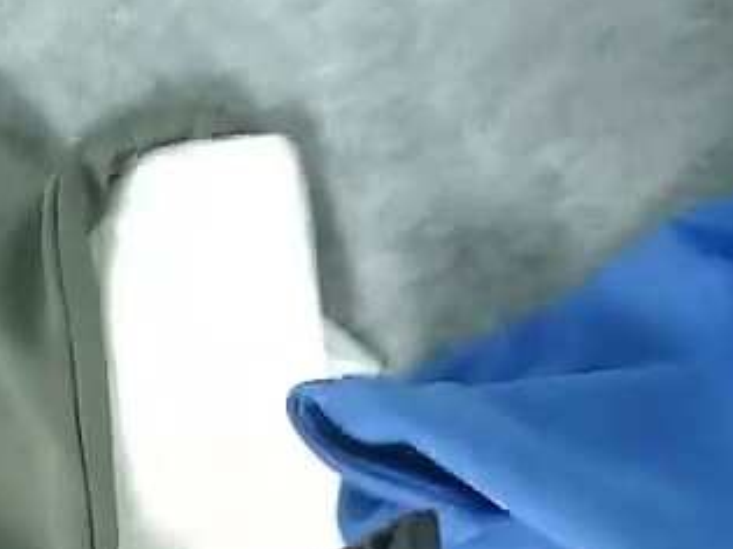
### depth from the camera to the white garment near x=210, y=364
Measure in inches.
approx. 9.4 in

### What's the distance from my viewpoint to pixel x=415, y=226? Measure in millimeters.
approx. 254 mm

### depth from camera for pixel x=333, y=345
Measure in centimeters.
approx. 25.3 cm

